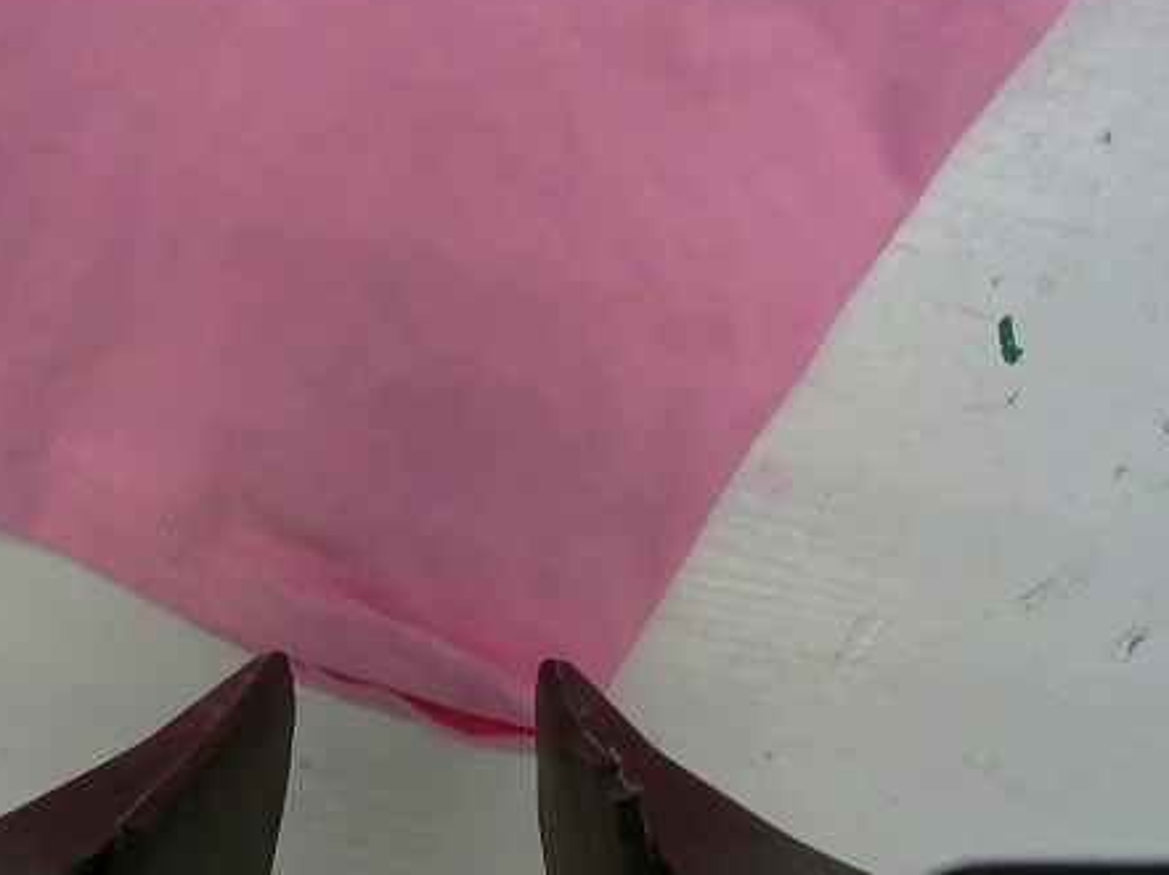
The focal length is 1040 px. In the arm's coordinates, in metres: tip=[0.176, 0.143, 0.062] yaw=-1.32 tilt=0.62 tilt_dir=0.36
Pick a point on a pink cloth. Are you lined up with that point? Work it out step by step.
Pink cloth: pixel (356, 279)
Where the gripper would land, going straight down: (442, 591)
Gap right in the image: about -0.015 m
Gap up in the image: about 0.057 m
Image right, in the arm's axes = (cos(yaw), sin(yaw)) = (cos(-1.32), sin(-1.32)) = (0.248, -0.969)
Image up, in the arm's axes = (-sin(yaw), cos(yaw)) = (0.969, 0.248)
Move = gap right * image right + gap up * image up = -0.015 * (0.248, -0.969) + 0.057 * (0.969, 0.248) = (0.052, 0.029) m
New position = tip + move = (0.176, 0.143) + (0.052, 0.029) = (0.228, 0.172) m
Length of the move = sqrt(0.052^2 + 0.029^2) = 0.060 m
Lined up (within 0.02 m)? 0.060 >= 0.02, so no
